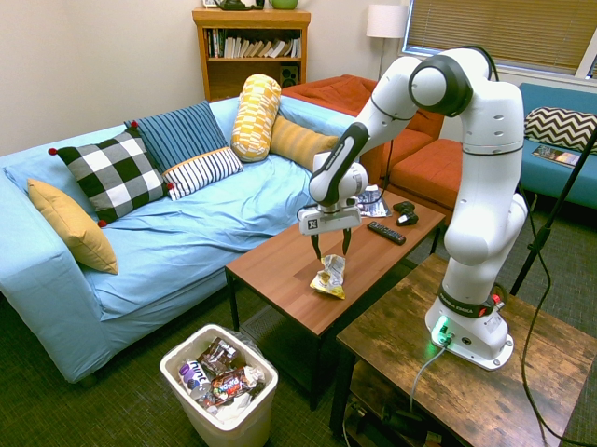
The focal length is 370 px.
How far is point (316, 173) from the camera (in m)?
0.973
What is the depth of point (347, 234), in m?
1.192
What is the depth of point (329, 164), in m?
0.929
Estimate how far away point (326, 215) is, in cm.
113.5
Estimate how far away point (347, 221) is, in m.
1.168
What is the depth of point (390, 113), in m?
0.815
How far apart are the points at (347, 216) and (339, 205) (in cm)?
6.7
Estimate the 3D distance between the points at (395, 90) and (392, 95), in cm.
1.1
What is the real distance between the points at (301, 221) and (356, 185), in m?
0.214
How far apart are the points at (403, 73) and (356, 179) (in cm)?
31.5
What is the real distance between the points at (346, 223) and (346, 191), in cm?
19.8
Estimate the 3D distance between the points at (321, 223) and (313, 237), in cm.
5.2
